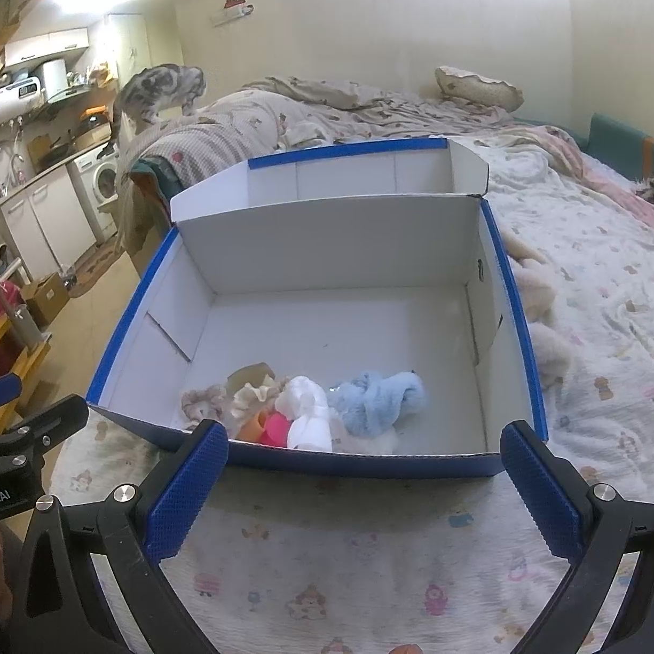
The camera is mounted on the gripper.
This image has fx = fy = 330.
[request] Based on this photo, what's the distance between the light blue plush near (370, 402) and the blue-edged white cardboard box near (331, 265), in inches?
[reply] 7.1
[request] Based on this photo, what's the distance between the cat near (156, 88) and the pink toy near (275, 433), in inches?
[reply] 43.5
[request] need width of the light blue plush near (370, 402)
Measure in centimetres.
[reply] 6.7
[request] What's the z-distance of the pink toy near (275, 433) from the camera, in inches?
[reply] 10.1
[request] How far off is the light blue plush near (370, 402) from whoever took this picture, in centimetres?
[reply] 24.2
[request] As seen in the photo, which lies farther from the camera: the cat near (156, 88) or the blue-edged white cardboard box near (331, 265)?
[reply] cat
